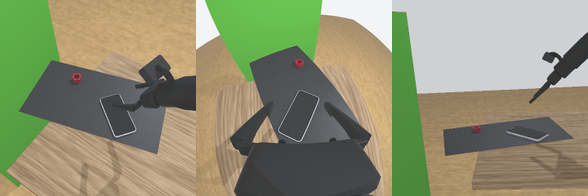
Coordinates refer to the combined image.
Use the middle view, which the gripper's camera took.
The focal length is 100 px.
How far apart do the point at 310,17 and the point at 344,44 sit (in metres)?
2.18

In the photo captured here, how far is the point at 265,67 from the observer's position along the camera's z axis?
385 millimetres

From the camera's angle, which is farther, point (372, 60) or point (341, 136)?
point (372, 60)

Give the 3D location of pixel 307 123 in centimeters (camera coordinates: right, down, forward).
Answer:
(4.0, 7.3, 27.4)

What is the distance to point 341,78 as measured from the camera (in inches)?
13.97

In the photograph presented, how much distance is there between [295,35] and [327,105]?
22.97 inches

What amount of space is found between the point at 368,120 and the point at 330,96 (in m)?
0.18

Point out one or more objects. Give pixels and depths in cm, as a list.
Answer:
- phone (299, 116): 28.4 cm
- nut (299, 61): 38.5 cm

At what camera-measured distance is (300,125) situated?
10.71 inches

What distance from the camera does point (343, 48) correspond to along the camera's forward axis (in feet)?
6.32

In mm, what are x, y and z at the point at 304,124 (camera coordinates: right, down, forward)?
(29, 77, 273)

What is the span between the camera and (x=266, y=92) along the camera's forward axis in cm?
33.2

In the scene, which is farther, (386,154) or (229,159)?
(386,154)

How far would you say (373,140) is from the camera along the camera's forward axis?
0.790 ft

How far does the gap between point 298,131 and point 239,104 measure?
0.752 feet

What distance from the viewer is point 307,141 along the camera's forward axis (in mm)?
258

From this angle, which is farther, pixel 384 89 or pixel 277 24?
pixel 384 89

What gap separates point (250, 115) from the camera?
0.29 metres
